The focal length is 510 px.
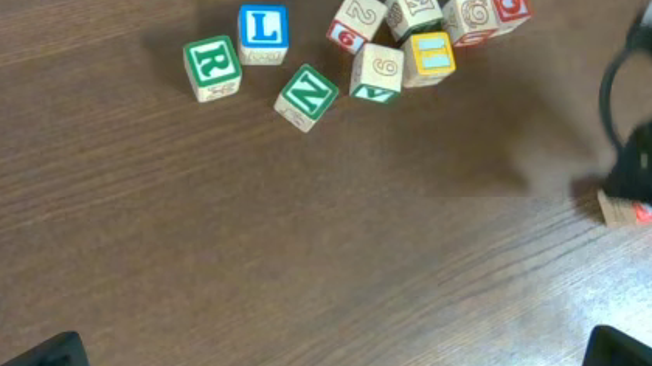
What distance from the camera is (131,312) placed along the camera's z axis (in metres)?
0.317

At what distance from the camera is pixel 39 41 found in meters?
0.330

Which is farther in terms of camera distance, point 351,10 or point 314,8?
point 314,8

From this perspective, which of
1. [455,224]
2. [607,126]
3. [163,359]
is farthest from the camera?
[607,126]

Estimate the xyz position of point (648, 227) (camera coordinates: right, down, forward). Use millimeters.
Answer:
(273, 38, 417)

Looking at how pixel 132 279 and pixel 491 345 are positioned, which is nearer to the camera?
pixel 132 279

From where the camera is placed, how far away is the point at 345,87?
1.228ft

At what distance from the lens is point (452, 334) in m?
0.363

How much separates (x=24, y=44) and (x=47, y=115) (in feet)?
0.164

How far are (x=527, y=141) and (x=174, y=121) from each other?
272 mm

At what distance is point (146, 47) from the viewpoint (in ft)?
1.132

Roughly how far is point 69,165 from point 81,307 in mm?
89

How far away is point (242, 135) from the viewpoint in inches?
13.81

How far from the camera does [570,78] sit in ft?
1.387

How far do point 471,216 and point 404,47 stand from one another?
13.6 cm

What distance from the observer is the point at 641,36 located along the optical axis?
0.310m

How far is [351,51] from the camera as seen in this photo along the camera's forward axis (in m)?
0.374

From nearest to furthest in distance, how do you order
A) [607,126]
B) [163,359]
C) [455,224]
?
[163,359] < [455,224] < [607,126]

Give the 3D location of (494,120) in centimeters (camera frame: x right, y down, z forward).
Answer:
(13.5, -5.0, 39.9)

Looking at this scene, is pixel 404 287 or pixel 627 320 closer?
pixel 404 287

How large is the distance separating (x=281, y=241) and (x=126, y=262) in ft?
0.326

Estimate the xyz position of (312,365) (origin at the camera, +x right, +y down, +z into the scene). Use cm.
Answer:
(-0.9, 12.2, 33.7)

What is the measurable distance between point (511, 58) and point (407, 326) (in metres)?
0.233
